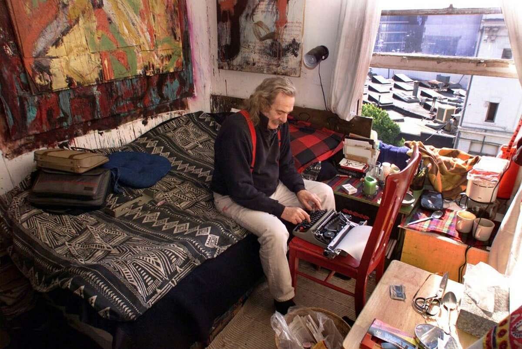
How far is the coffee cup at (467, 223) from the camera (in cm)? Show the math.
Edges: (464, 209), (464, 233)
Real size across the line of sight: about 13.5 cm
Size in the image = 233 - 209 = 24 px
Focal length: about 330 px
Distance from the camera = focal length * real size / size in the image = 330 * 13.5 / 24 = 185.6 cm
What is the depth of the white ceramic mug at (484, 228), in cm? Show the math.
Edges: (483, 218), (483, 241)
Real size across the line of sight: about 13.2 cm
Size in the image = 241 - 218 = 23 px
Distance from the camera = focal length * real size / size in the image = 330 * 13.2 / 23 = 189.4 cm
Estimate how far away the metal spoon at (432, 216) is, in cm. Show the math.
Edges: (407, 223), (443, 215)
Real size across the line of sight: about 22.5 cm
Size in the image = sqrt((443 - 407)^2 + (223 - 215)^2) = 37 px
Distance from the camera = focal length * real size / size in the image = 330 * 22.5 / 37 = 200.7 cm
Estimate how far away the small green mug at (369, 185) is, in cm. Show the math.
Edges: (370, 175), (370, 196)
Real size across the line of sight: about 13.4 cm
Size in the image = 196 - 175 = 21 px
Distance from the camera = focal length * real size / size in the image = 330 * 13.4 / 21 = 210.6 cm
